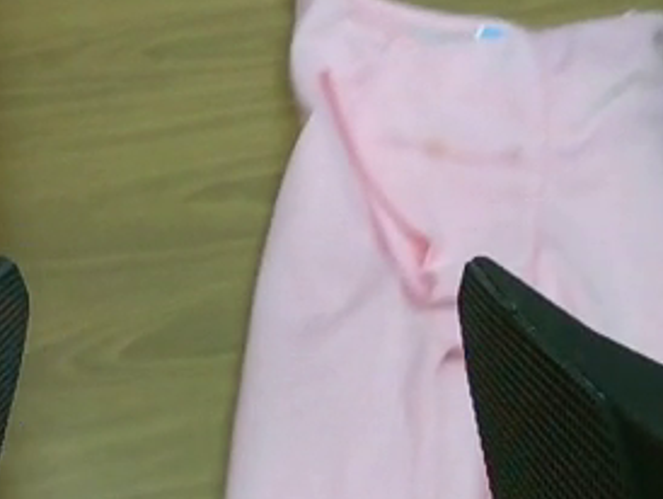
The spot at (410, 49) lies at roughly 54.5 cm from the camera.
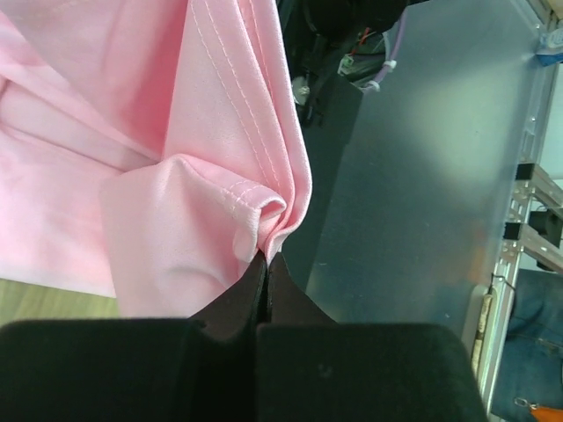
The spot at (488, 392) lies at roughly 57.4 cm from the camera.
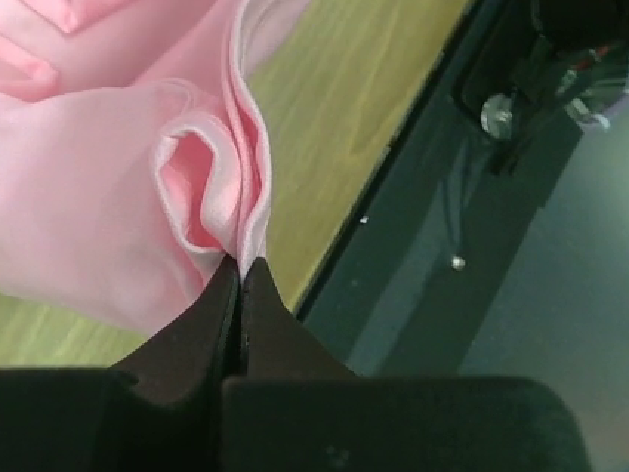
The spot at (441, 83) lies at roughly 35.8 cm from the camera.
